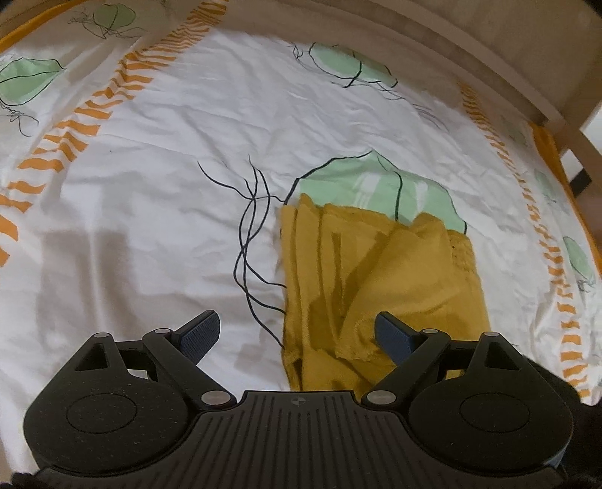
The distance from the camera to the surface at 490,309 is 26.0 centimeters.
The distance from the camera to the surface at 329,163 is 31.0 centimeters.
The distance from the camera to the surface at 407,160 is 36.2 centimeters.
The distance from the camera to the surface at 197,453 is 4.2 centimeters.
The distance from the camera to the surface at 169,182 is 23.7 centimeters.
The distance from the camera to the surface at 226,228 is 23.0 centimeters.
